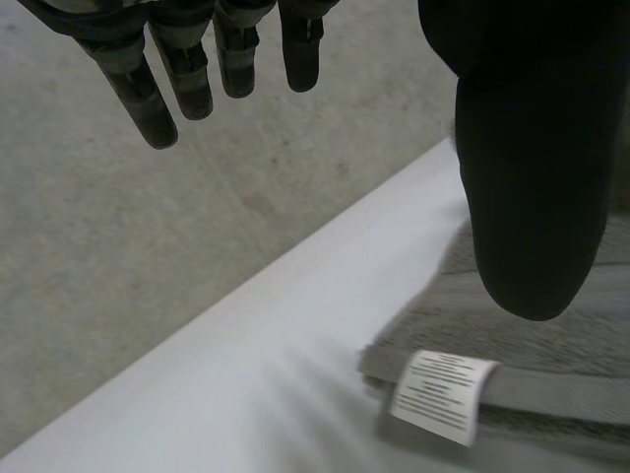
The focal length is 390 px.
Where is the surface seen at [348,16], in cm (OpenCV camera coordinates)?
(6.4, -43.2, 74.2)

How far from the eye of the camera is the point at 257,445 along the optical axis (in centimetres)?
26.4

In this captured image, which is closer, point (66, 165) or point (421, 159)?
point (66, 165)

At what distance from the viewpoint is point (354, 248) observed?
52.3 cm

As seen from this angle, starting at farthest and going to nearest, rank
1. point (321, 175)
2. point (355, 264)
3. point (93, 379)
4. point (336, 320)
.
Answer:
point (321, 175) > point (93, 379) > point (355, 264) > point (336, 320)

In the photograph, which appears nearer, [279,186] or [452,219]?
[452,219]

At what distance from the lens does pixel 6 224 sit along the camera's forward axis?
53.5 cm

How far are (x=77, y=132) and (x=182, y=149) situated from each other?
14.9 centimetres

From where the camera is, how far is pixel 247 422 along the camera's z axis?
29.5cm

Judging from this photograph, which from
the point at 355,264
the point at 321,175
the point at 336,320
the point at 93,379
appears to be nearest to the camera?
the point at 336,320

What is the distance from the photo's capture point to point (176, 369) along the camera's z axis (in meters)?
0.477

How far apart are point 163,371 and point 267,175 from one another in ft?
1.177

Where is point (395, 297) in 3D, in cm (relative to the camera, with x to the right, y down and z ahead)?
(7.1, 5.2, 34.8)

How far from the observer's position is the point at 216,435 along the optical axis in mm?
303

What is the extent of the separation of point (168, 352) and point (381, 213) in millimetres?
378

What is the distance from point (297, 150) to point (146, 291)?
0.355 metres

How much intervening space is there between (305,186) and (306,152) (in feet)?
0.209

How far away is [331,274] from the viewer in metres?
0.482

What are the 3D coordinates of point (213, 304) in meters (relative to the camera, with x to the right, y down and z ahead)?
(-0.175, 0.111, 0.656)

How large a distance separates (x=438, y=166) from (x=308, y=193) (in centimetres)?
23.7

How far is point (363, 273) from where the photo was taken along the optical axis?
43.4cm

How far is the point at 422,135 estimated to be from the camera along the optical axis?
82.7 cm

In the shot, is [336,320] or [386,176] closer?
[336,320]
